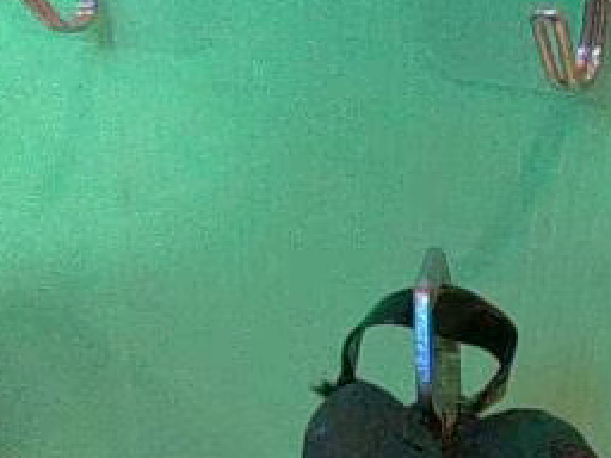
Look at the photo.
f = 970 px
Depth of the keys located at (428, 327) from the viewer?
About 0.108 metres.
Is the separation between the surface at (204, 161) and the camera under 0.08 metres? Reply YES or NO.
NO.
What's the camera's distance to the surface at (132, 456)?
About 0.194 metres.
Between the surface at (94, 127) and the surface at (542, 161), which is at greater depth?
The surface at (94, 127).
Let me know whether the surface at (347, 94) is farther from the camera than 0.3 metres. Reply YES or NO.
NO.
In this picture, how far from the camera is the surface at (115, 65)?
About 0.160 metres.
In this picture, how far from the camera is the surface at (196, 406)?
About 0.176 metres.
